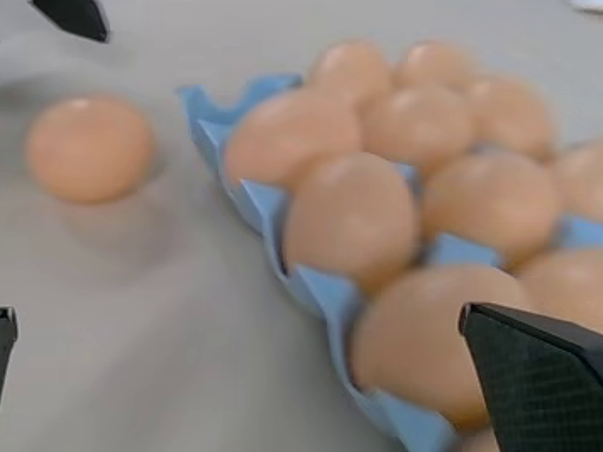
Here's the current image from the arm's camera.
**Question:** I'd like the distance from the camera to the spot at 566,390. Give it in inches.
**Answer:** 3.2 in

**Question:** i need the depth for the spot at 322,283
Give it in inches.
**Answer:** 8.2 in

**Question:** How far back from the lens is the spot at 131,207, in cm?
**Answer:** 27.7 cm

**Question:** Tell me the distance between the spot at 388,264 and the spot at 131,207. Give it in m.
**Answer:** 0.119 m

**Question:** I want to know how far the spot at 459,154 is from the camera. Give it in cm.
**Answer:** 26.8 cm

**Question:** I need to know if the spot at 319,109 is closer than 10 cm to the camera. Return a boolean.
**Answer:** false

